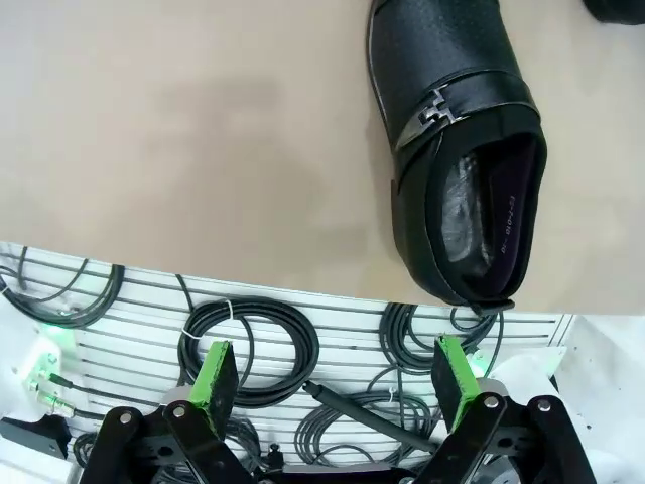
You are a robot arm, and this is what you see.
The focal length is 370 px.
What depth would a depth sensor at the camera report for the point at x=277, y=463 in centimetres?
Answer: 49.2
Need depth of the point at x=597, y=402 from the camera. [centimetres]
Answer: 121.2
Which is closer to the camera if you compare the point at x=260, y=228 and the point at x=549, y=270?
Answer: point at x=260, y=228
How far back from the lens is the point at x=575, y=161 in centimetres?
Answer: 27.5
How far into the scene is the point at x=548, y=433, counting from the camera in centimetres?
Answer: 7.6
Distance of the point at x=625, y=177 from the lens in centimetres?
Answer: 29.1
